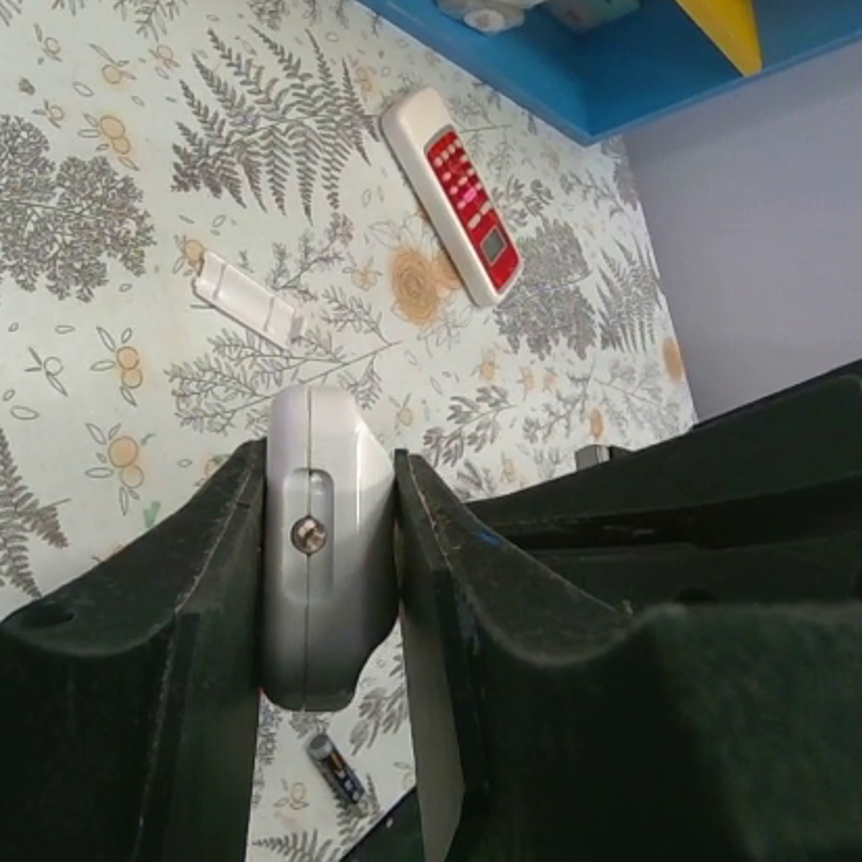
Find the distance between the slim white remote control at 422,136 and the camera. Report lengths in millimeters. I'd estimate 469 mm.
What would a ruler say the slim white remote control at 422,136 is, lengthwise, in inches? 5.2 in, roughly.
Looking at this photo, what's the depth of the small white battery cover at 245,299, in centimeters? Approximately 36.6 cm.
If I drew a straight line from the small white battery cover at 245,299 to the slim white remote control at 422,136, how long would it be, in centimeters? Approximately 17.0 cm.
